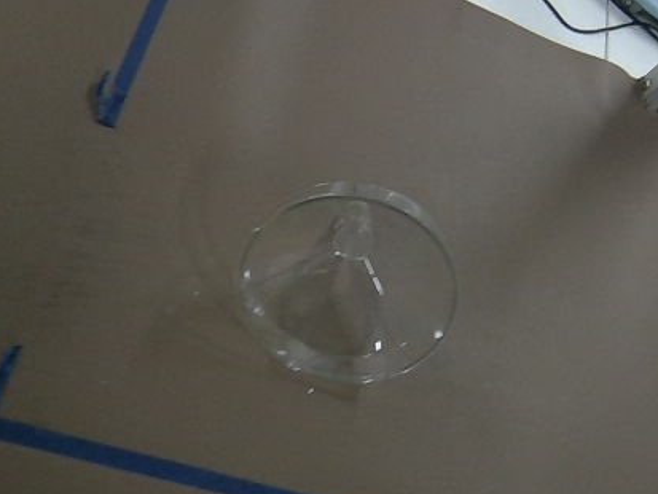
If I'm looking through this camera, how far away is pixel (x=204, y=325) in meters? Approximately 0.396 m
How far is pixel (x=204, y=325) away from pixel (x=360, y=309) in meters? Approximately 0.089 m
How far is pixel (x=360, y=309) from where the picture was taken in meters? Approximately 0.426 m
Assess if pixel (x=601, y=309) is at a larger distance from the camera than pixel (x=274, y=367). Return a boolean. True
